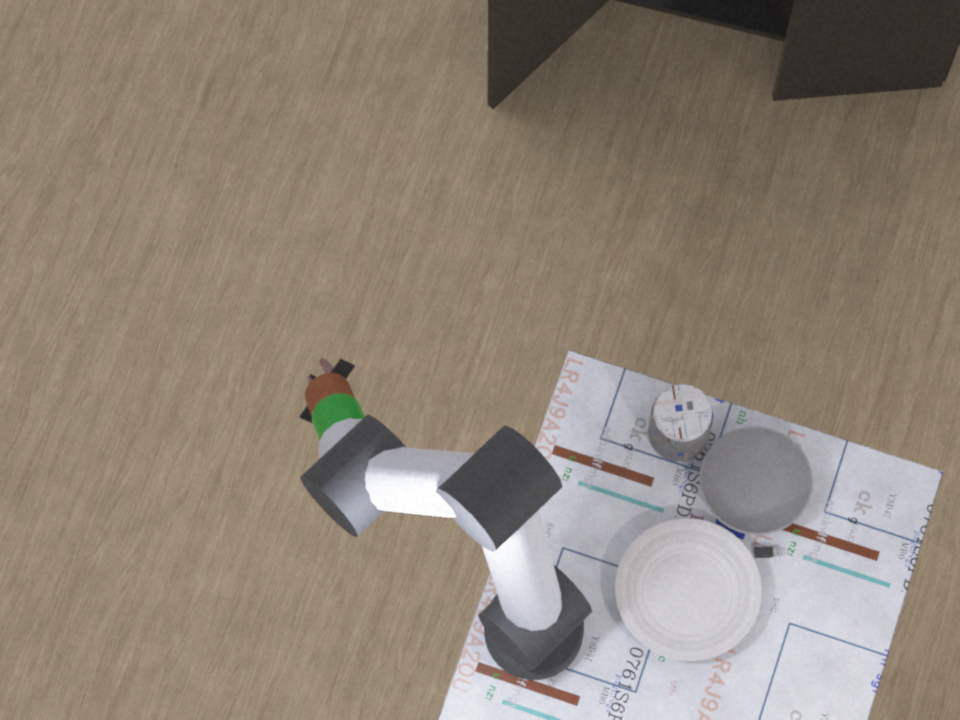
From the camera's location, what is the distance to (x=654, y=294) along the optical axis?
4692mm

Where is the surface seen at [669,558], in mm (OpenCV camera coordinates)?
(262, 275, 3853)

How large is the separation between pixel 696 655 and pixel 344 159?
4.401 feet

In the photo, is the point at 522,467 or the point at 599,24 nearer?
the point at 522,467

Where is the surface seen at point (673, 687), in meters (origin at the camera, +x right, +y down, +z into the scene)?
(0.264, 0.447, 3.798)

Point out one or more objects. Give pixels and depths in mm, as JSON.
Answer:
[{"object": "plate", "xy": [688, 589], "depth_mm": 3838}, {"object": "USB stick", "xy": [767, 552], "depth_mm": 3849}]

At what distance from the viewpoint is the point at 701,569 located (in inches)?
151.48

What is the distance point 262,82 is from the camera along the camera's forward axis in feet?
15.809

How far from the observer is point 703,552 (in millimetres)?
3854

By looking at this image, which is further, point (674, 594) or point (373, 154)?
point (373, 154)

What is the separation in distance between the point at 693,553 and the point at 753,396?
82.1 cm

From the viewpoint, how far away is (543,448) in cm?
390.8

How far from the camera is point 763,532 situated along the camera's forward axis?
3830 mm

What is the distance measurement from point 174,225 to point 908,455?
4.247ft

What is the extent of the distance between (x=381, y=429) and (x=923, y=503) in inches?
34.65

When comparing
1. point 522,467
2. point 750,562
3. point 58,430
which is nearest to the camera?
point 522,467

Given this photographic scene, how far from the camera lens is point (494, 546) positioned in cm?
330.8

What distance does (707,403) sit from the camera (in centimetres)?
382.2
